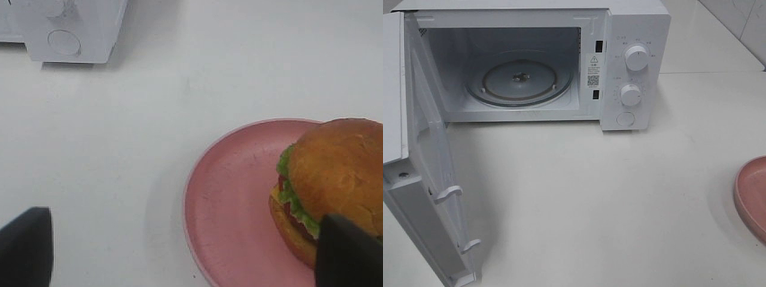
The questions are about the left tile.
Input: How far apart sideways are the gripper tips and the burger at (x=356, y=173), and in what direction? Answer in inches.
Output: 4 in right.
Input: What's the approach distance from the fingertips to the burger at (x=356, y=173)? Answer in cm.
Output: Close to 17 cm.
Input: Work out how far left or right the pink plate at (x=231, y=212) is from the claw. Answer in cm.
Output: About 4 cm right.
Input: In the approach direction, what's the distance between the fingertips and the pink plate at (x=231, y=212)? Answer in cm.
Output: Close to 23 cm.
